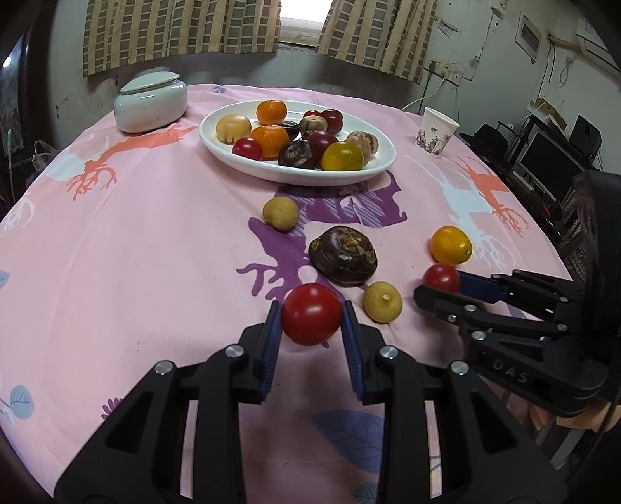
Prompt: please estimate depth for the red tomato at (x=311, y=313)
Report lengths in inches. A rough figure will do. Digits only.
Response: 4

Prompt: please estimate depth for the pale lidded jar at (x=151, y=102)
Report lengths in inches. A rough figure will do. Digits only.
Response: 10

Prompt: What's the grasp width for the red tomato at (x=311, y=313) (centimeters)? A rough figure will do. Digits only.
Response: 3

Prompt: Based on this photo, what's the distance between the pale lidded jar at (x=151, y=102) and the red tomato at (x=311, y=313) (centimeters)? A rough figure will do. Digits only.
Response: 38

